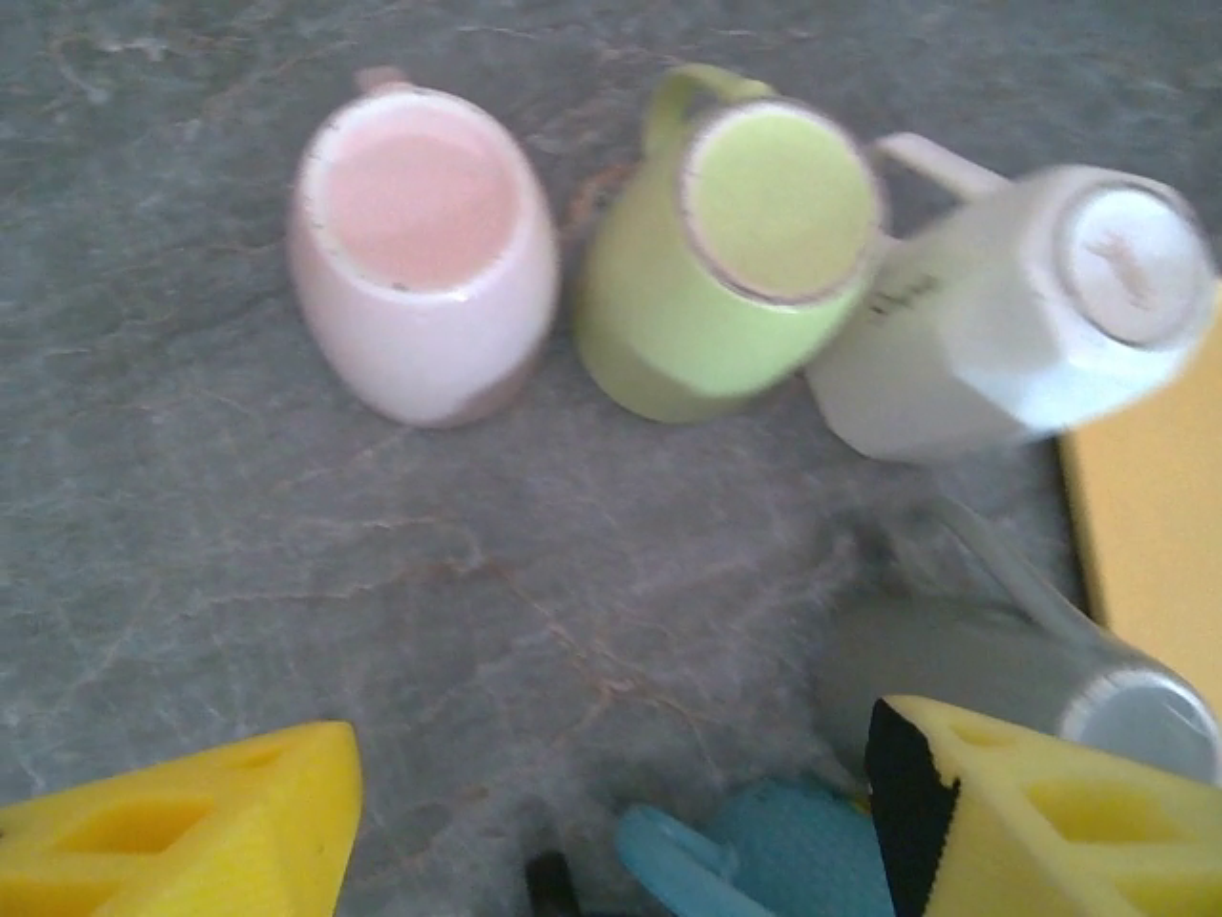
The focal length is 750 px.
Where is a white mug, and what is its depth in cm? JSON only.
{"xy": [1054, 300], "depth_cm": 19.3}
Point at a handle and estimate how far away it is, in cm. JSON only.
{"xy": [684, 81], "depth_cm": 25.6}
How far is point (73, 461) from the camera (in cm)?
25.0
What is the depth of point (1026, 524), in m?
0.309
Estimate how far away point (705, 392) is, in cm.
23.9
